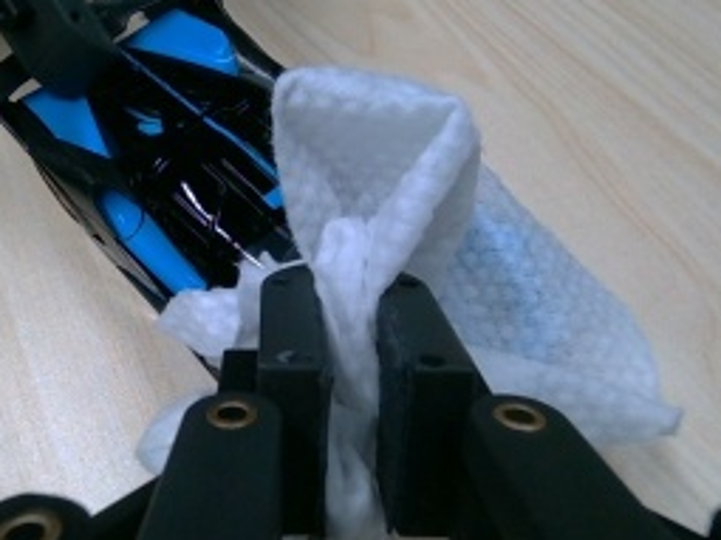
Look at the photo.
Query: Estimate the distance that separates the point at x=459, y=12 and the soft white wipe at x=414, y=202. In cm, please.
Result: I get 14.1 centimetres.
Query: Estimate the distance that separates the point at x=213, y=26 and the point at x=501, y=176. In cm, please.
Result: I get 8.8 centimetres.
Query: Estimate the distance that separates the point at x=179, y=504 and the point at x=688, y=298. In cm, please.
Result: I get 13.9 centimetres.
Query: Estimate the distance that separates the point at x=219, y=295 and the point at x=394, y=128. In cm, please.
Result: I get 4.1 centimetres.
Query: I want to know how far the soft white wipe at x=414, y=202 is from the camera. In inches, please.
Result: The camera is 3.9 inches from the soft white wipe at x=414, y=202.
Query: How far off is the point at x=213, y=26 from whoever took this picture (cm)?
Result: I'd say 16.1 centimetres.
